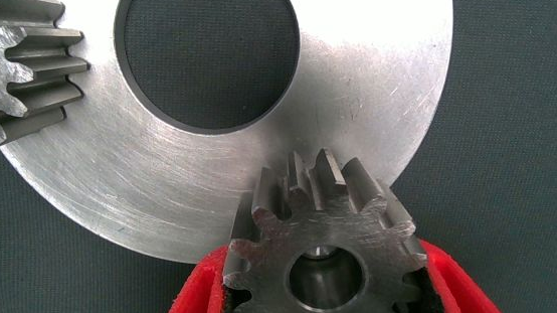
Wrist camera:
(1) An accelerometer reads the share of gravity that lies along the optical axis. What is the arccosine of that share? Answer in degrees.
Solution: 17
